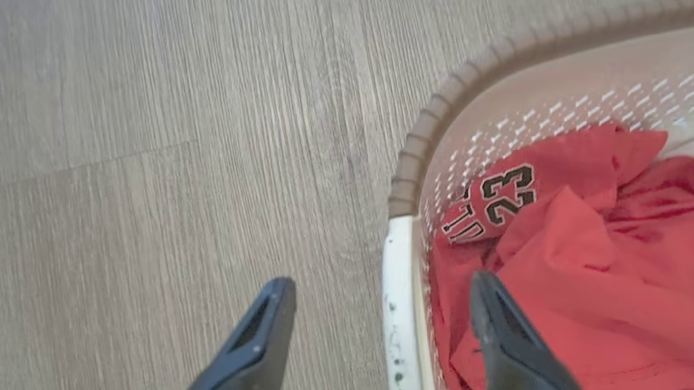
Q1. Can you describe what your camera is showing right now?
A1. I see a grey-beige wood-grain surface with a light-coloured plastic basket on the right side of the view. Red fabric with dark, pale-edged lettering is bunched up inside it. The two dark fingers of my gripper reach in from the bottom edge.

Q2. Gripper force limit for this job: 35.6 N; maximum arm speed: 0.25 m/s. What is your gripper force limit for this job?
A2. 35.6 N

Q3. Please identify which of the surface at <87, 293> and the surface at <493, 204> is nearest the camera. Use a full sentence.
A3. Looking at the surface at <87, 293> and the surface at <493, 204>, what sits nearer the lens is the surface at <493, 204>.

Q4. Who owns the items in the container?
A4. I can't tell from the photo.

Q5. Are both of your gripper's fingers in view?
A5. Yes, both are visible.

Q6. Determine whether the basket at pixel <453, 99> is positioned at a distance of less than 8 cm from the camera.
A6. no

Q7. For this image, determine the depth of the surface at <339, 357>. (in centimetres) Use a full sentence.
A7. The distance from the camera to the surface at <339, 357> is 30.5 cm.

